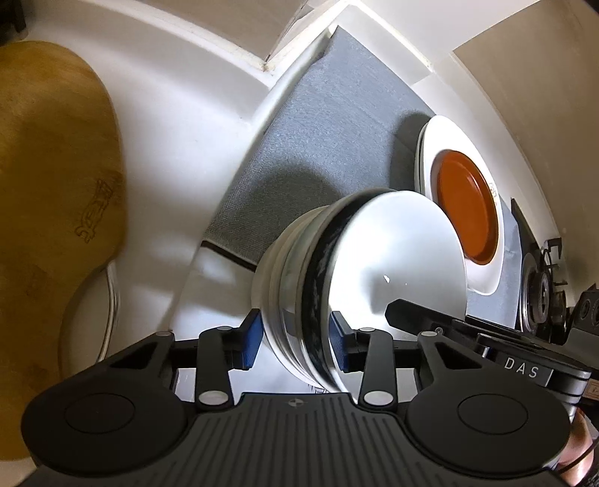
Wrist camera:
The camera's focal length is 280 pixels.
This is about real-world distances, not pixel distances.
As the crow flies, pixel x=143, y=301 to pixel x=207, y=52 is 173 mm.
Between pixel x=400, y=116 and pixel x=207, y=52, the one that comes first in depth is pixel x=207, y=52.
Pixel x=221, y=379 and pixel x=168, y=211 are 139 mm apart.
